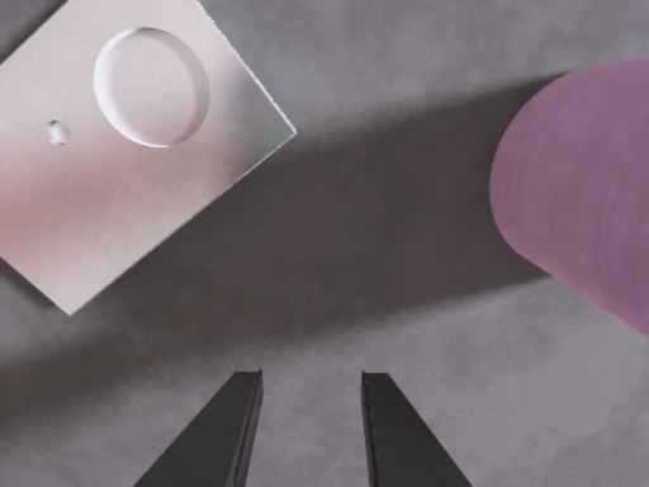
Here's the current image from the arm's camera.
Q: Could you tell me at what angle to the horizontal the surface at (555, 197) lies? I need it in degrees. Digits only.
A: 90
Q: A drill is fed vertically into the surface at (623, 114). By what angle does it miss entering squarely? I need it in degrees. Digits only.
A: 90
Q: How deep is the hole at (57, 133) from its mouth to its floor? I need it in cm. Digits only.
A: 0.4
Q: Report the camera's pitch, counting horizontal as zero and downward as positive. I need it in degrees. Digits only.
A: 71
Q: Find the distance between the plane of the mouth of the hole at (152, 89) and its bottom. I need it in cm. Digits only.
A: 0.4
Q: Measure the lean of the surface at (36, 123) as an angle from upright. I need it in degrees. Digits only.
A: 90
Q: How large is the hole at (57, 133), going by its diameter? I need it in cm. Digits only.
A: 0.6
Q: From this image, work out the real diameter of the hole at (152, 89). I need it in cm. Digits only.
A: 2.7
